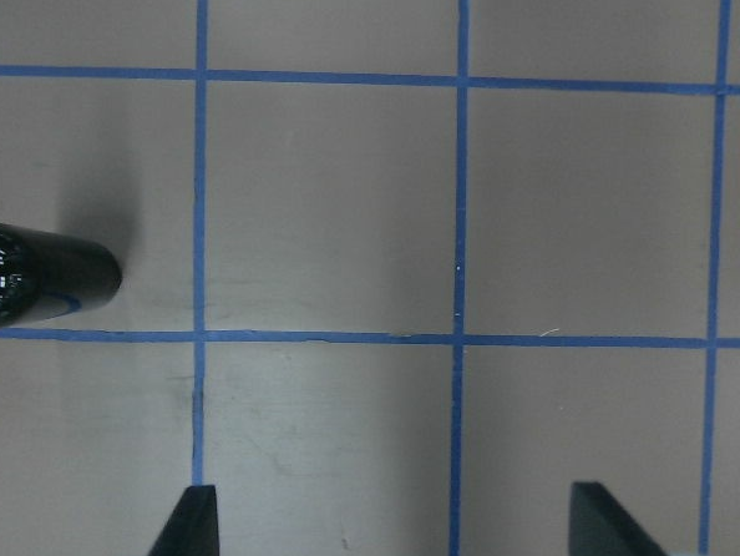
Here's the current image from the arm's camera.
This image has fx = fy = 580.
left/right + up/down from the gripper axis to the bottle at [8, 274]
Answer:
To center the bottle at [8, 274] on the tool axis, the gripper moves 23.0 cm left and 4.5 cm up.
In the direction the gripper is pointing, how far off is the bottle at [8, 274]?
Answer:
Along where the gripper points, the separation between its tips and the bottle at [8, 274] is 21.8 cm.
